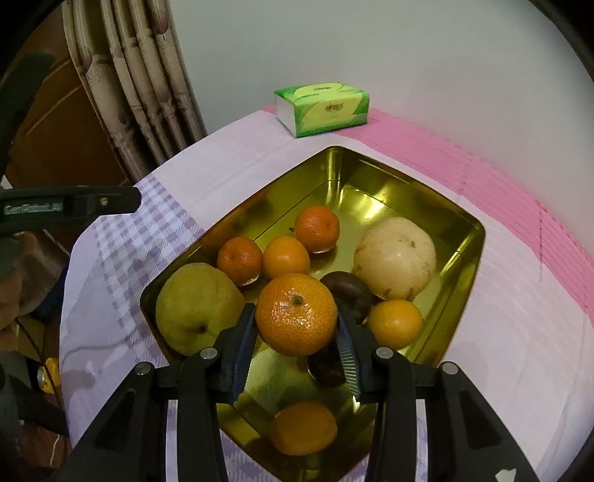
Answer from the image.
Out of the dark plum seen at (x=351, y=293) and the surface at (x=175, y=395), closest to the camera is the surface at (x=175, y=395).
The estimated depth of the green pear seen at (x=197, y=308) from the camera is 121mm.
Measured from the camera, the surface at (x=407, y=256) is 140mm away.
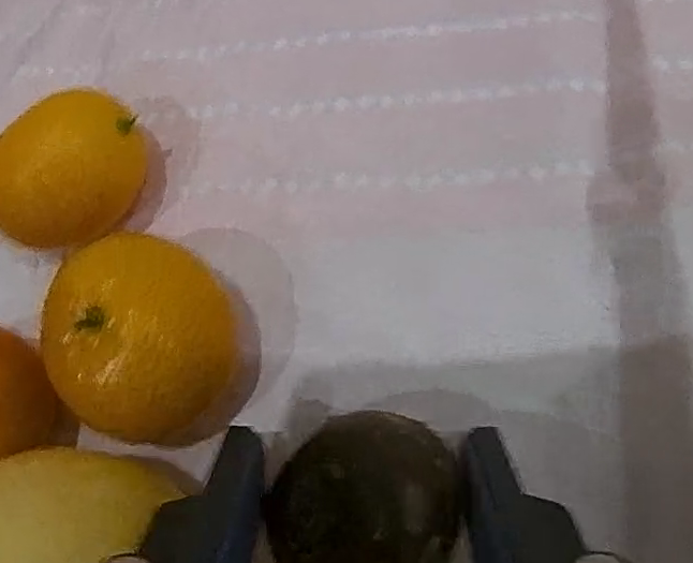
Out of the cloth seen at (x=687, y=87) and the dark round fruit seen at (x=365, y=517), closest to the camera is the dark round fruit.
The estimated depth of the surface at (x=353, y=543) from the camera is 94mm.
Measured from the camera, the surface at (x=612, y=208) is 125mm away.
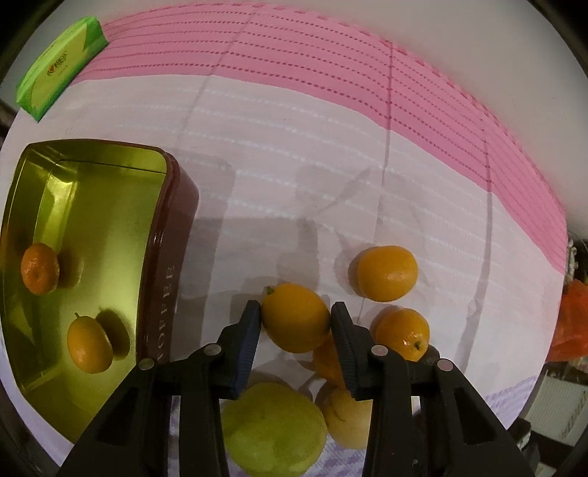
Out of the tin seen at (x=167, y=278) and the surface at (x=408, y=122), closest to the camera is the tin seen at (x=167, y=278).
The estimated depth of the tablecloth seen at (x=330, y=154) from the camera is 149mm.
Measured from the camera, the surface at (x=362, y=343) is 82mm away.
